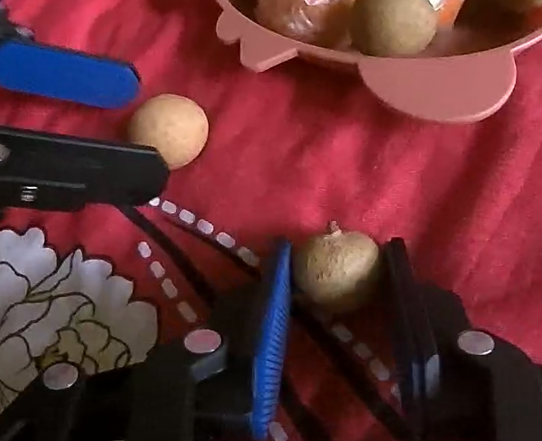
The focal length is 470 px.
Tell me the distance from the viewpoint to point (534, 189). [m] roughly 0.115 m
Straight-line distance, point (54, 15) to the pink bowl seen at (424, 84)? [m] roughly 0.181 m
Camera distance of the pink bowl seen at (424, 84)? [m] roughly 0.124 m
Measure the stemmed brown fruit seen at (337, 272) to point (205, 219), straight line. [m] roughly 0.051 m
Which is the far one, the stemmed brown fruit seen at (337, 272) or point (168, 232)? point (168, 232)
What's the distance between point (235, 269) and point (397, 255)? [m] roughly 0.048 m
Please report the distance between the lens and point (397, 255). [m] roughly 0.109 m
Range to point (235, 269)? [m] roughly 0.135 m
